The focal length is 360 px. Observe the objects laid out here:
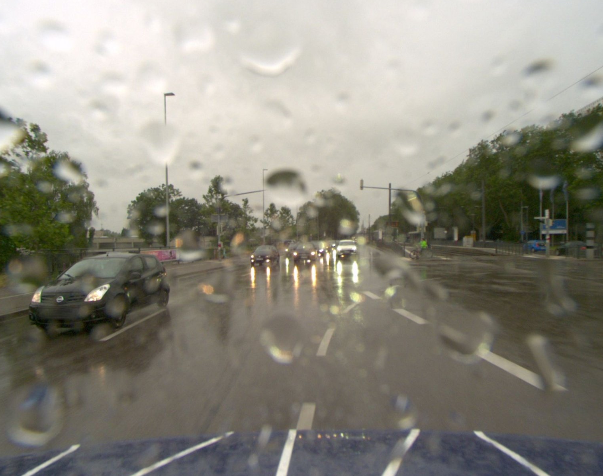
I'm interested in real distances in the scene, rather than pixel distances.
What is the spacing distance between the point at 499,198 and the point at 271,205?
3783 cm

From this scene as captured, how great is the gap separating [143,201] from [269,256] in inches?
2026

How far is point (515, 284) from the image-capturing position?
12.8m

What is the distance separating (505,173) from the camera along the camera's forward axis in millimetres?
57977

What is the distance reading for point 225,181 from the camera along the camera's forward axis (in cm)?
3866

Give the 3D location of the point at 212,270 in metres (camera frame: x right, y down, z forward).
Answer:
(-5.61, 2.04, 22.19)

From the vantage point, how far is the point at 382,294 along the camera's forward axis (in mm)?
11080

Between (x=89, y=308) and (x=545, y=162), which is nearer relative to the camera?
(x=89, y=308)

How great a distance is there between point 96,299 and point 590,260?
28.0m

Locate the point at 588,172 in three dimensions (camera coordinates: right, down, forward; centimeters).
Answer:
(3622, -816, 4728)

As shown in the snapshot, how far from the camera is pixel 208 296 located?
1187cm

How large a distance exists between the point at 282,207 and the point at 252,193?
44.3 meters

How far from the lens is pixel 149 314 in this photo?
836cm

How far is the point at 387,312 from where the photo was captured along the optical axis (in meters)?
8.39

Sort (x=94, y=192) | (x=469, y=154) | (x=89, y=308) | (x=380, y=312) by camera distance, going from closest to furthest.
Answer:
(x=89, y=308) < (x=380, y=312) < (x=94, y=192) < (x=469, y=154)

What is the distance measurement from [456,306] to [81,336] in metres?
8.33

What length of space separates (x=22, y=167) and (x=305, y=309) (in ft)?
46.2

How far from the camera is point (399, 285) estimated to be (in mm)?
12989

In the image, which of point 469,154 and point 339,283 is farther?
point 469,154

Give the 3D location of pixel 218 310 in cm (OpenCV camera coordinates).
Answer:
(-216, 188, 927)

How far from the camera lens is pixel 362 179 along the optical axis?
30288 mm

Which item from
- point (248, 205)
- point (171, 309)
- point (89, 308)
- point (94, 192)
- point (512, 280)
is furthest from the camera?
point (94, 192)

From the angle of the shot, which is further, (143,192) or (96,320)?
(143,192)
